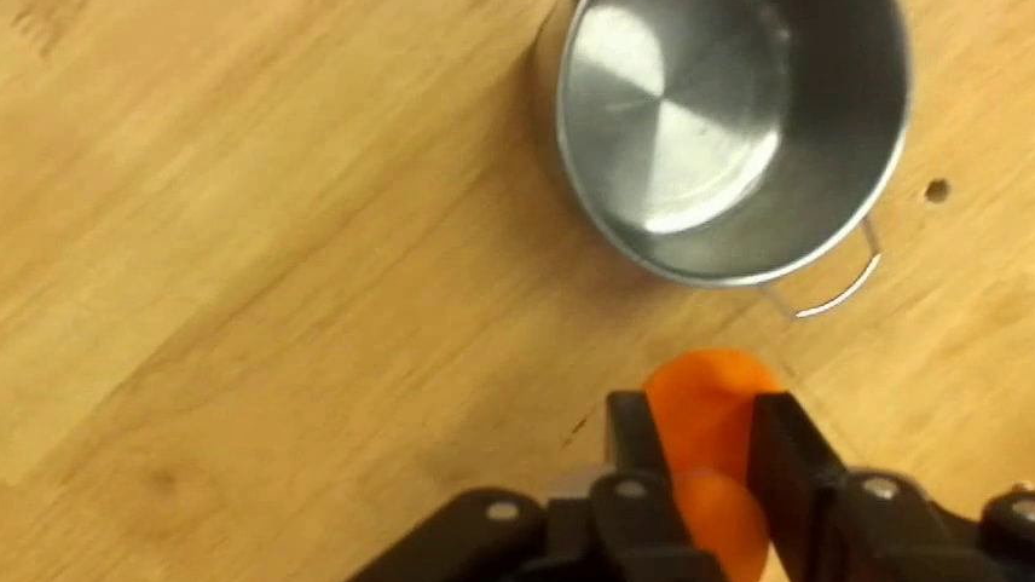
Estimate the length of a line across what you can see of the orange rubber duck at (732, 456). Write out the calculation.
Real size: about 4.5 cm
Edges: (701, 350), (765, 566)
Size in pixels = sqrt((765 - 701)^2 + (566 - 350)^2) = 225 px
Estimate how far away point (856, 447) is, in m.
0.340
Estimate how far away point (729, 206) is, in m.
0.295
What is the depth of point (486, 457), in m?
0.313
